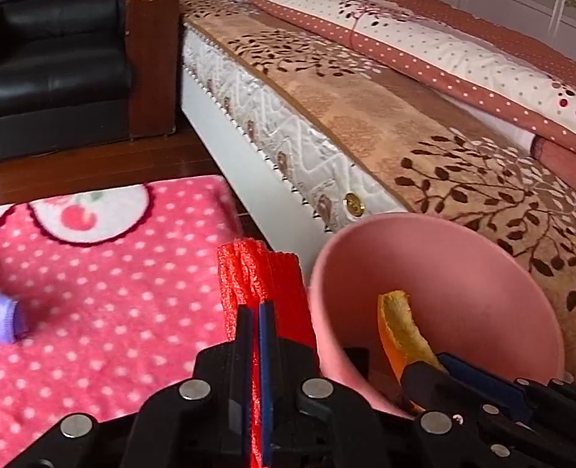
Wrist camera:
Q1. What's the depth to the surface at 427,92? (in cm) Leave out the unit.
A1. 70

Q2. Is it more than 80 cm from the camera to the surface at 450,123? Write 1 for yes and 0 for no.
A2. 0

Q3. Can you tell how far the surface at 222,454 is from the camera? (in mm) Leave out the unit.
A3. 67

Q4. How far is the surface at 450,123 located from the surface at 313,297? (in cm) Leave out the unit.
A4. 48

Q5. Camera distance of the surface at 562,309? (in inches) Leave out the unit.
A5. 12

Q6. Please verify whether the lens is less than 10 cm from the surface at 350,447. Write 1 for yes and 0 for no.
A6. 1

